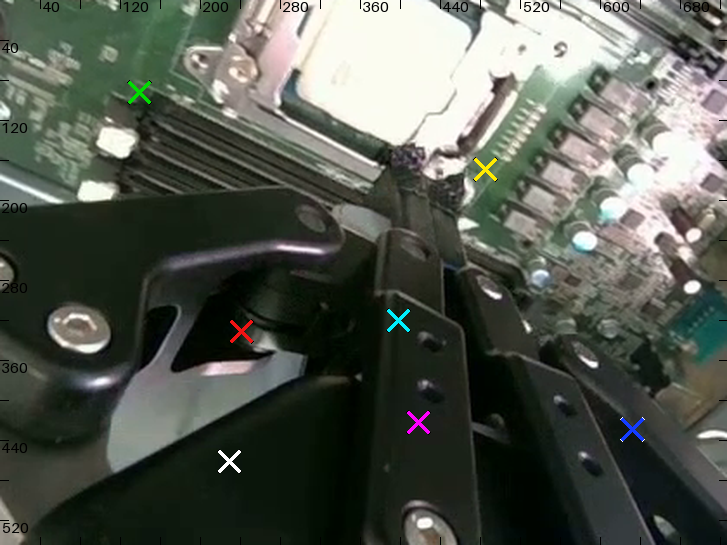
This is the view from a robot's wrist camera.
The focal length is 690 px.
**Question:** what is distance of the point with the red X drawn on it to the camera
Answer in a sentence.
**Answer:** The range from the camera to the point with the red X drawn on it is 109 millimeters.

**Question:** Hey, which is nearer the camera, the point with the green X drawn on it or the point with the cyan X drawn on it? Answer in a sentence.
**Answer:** Comparing how far the point with the green X drawn on it and the point with the cyan X drawn on it are from the camera, the nearer is the point with the cyan X drawn on it.

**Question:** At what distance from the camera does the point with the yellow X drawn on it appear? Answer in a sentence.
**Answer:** Measured from the camera, the point with the yellow X drawn on it is 227 millimeters away.

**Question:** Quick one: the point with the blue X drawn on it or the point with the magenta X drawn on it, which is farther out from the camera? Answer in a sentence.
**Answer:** For the point with the magenta X drawn on it versus the point with the blue X drawn on it, the deeper object is the point with the blue X drawn on it.

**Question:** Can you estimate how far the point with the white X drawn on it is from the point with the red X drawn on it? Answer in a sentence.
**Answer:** distance from the point with the red X drawn on it to the point with the white X drawn on it is roughly 41 millimeters

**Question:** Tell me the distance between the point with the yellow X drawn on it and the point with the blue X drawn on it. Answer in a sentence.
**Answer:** The real-world distance between the point with the yellow X drawn on it and the point with the blue X drawn on it is approximately 136 millimeters.

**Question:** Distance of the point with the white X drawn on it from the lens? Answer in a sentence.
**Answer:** From where the picture was taken, the point with the white X drawn on it is about 70 millimeters away.

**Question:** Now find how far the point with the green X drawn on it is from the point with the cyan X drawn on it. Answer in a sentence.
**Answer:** The point with the cyan X drawn on it and the point with the green X drawn on it sit about 154 millimeters from each other.

